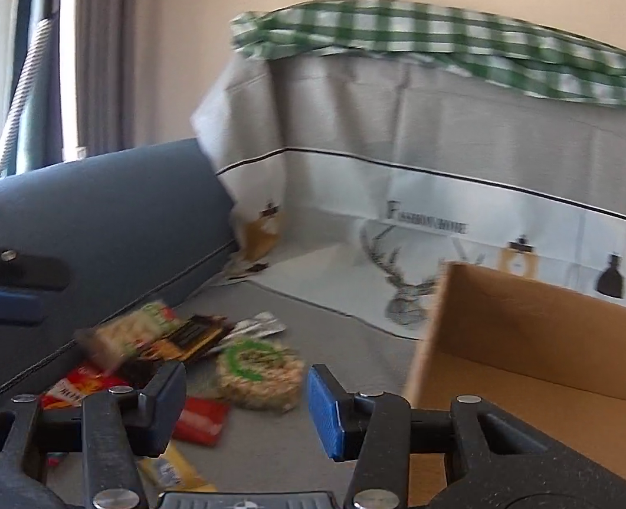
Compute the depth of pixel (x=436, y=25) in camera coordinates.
24.2 inches
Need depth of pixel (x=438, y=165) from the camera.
25.5 inches
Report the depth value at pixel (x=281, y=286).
23.1 inches
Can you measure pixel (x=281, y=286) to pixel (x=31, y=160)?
23.6 inches
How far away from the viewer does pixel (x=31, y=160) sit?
29.6 inches
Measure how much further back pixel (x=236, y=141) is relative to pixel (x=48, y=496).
22.7 inches
